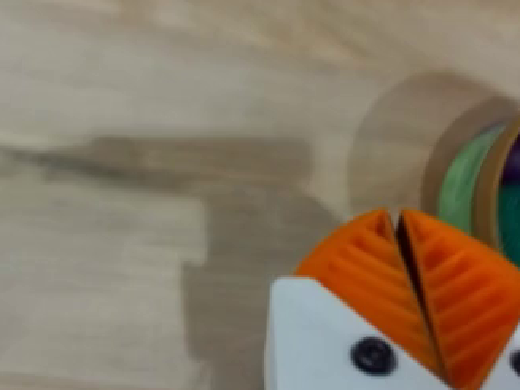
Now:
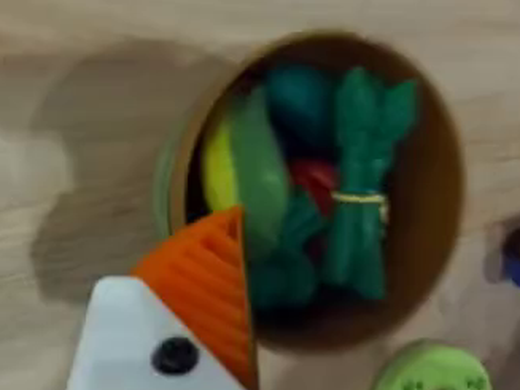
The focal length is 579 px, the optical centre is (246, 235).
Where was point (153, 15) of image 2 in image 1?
[469, 64]
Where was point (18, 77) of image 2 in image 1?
[366, 82]
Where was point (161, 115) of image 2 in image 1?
[453, 136]
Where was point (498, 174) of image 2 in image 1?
out of view
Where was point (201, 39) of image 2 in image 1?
[498, 90]
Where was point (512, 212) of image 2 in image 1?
out of view
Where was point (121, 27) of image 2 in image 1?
[444, 67]
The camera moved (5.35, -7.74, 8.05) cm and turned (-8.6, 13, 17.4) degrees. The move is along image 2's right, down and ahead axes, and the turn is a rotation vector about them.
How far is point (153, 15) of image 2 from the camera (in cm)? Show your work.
In image 1: (469, 64)
Lens distortion: small
Corrected for the turn = (469, 64) rotated by (8.6, -13, -17.4) degrees = (265, -65)
Disparity in x = 265 − 153 = 112 px
Pixels from centre = 265 − 246 = 19 px
Depth = (focal length × move right − pixels from centre × move ahead) / disparity = (579 × 5.35 − 19 × 8.05) / 112 = (3097.65 − 152.95) / 112 = 2944.7 / 112 = 26.3 cm
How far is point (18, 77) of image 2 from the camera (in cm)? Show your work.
In image 1: (366, 82)
Lens distortion: small
Corrected for the turn = (366, 82) rotated by (8.6, -13, -17.4) degrees = (171, -23)
Disparity in x = 171 − 18 = 153 px
Pixels from centre = 171 − 246 = -75 px
Depth = (focal length × move right − pixels from centre × move ahead) / disparity = (579 × 5.35 − (-75) × 8.05) / 153 = (3097.65 − (-603.75)) / 153 = 3701.4 / 153 = 24.2 cm
